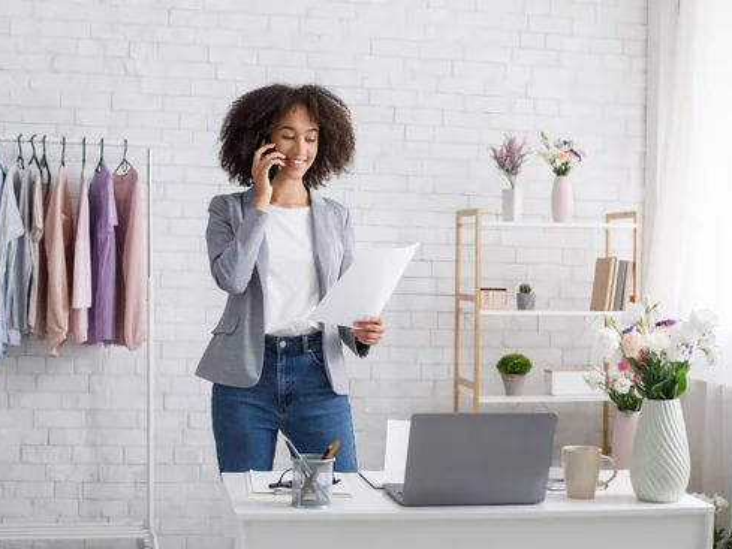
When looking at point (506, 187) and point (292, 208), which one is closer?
point (292, 208)

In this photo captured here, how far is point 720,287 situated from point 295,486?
2709mm

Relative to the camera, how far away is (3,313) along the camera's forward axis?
169 inches

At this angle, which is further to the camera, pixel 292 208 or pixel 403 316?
pixel 403 316

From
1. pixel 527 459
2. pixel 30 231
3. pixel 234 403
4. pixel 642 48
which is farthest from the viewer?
pixel 642 48

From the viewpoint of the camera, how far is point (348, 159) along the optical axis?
10.6ft

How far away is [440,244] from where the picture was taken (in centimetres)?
495

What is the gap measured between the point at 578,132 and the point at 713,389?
1.36 meters

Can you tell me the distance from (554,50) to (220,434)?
9.37ft

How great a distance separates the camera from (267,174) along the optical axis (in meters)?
3.01

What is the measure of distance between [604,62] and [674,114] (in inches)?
19.2

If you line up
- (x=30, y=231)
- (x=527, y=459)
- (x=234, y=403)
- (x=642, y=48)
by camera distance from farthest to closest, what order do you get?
(x=642, y=48) > (x=30, y=231) > (x=234, y=403) > (x=527, y=459)

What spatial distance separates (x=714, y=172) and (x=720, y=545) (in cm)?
149

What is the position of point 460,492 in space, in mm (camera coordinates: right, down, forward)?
(196, 455, 2280)

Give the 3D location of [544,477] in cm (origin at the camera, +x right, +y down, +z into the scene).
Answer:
(38, 43, 232)

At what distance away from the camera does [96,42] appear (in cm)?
466

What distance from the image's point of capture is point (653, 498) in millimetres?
2401

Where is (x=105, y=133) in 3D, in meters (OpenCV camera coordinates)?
(-1.11, -0.60, 4.67)

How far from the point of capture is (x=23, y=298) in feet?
14.2

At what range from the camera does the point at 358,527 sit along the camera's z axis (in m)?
2.23

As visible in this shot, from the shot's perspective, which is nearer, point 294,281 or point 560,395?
point 294,281

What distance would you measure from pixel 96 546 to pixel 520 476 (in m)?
2.90

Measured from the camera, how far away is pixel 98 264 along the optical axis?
4410mm
